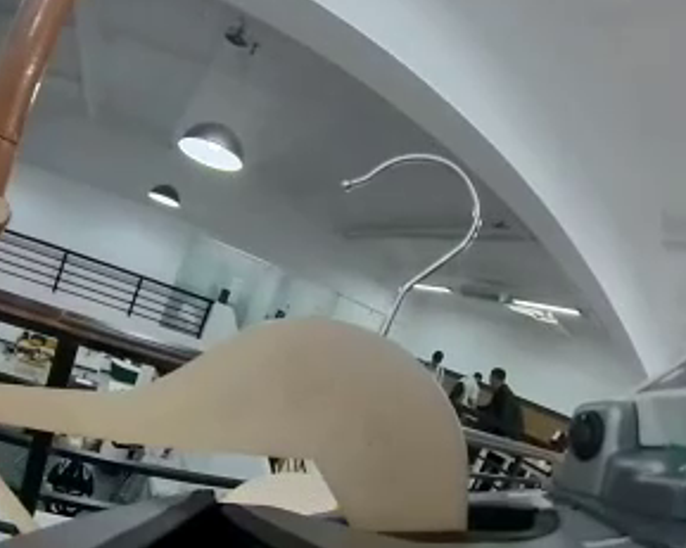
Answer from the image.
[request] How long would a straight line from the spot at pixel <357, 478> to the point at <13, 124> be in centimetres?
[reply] 27.5 cm
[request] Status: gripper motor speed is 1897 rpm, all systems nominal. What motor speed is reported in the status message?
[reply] 1897 rpm
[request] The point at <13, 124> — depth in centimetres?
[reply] 16.1 cm
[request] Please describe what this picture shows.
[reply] A pale clothes hanger with a metal hook is seen close up in a large indoor space with dome-shaped ceiling lamps, a railed upper level and people in the background.
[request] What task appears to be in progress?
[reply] Handling a clothes hanger
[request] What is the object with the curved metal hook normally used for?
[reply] It is normally used for hanging up clothes.
